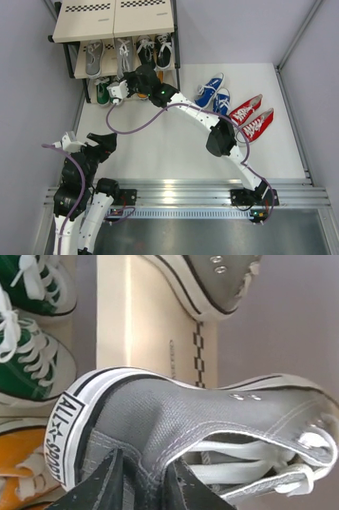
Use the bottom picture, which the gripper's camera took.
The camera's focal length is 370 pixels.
* **the grey shoe seen at (x=228, y=422) from gripper fingertips:** 4cm
